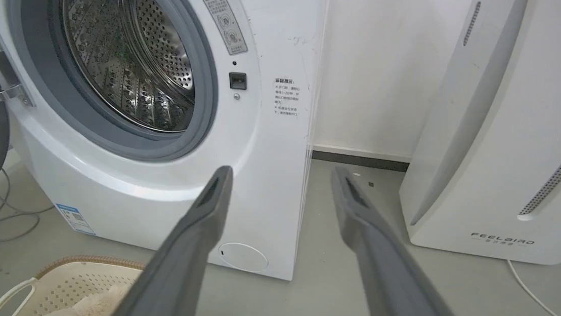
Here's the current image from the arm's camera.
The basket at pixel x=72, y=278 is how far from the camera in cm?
about 47.6 centimetres
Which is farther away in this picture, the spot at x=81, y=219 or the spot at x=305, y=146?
the spot at x=81, y=219
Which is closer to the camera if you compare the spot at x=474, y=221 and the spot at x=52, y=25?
the spot at x=52, y=25
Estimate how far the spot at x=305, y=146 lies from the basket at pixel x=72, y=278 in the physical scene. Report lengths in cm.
about 53.8 centimetres
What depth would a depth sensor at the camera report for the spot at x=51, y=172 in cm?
about 51.0 centimetres
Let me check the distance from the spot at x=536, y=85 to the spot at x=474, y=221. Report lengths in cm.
about 32.2 centimetres
